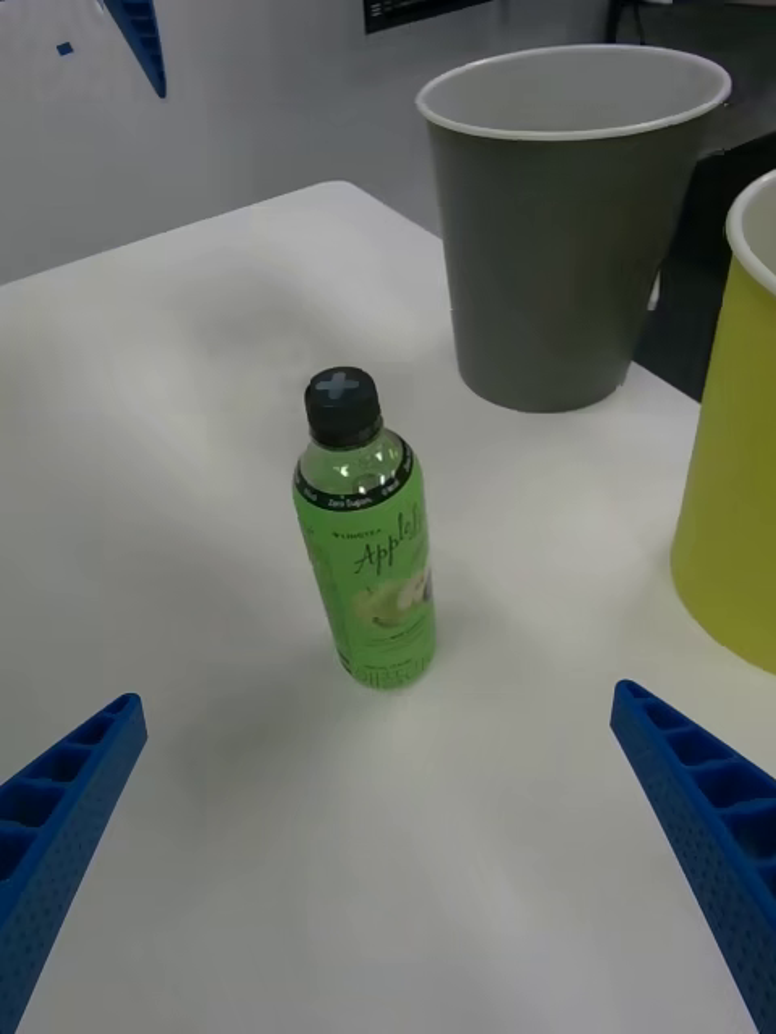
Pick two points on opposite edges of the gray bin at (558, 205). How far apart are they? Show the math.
Physical size ≈ 27.3 cm
Opposite edges: (566, 48), (619, 383)
Size in pixels = √((619 − 566)² + (383 − 48)²) = 339 px
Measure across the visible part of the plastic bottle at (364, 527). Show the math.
Physical size ≈ 5.8 cm
Opposite edges: (304, 534), (425, 522)
Size in pixels = √((425 − 304)² + (534 − 522)²) = 122 px
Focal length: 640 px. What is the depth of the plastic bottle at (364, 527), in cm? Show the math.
Distance from the camera = focal length × physical size / size in pixels = 640 × 5.8 / 122 = 30.4 cm
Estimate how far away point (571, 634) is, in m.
0.409
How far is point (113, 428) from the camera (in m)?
0.602
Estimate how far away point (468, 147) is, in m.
0.410
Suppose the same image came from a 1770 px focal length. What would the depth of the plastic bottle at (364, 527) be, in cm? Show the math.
Distance from the camera = focal length × physical size / size in pixels = 1770 × 5.8 / 122 = 84.1 cm
